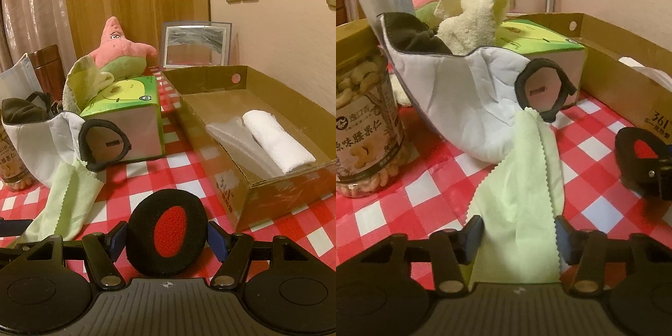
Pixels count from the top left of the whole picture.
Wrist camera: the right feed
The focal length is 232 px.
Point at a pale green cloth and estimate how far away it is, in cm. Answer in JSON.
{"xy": [522, 185], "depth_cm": 15.5}
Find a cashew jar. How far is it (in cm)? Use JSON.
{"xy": [346, 117], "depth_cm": 12.8}
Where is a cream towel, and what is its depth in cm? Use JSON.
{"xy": [475, 27], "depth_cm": 17.8}
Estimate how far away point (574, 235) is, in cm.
10.3
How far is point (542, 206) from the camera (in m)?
0.150
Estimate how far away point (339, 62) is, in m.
0.105
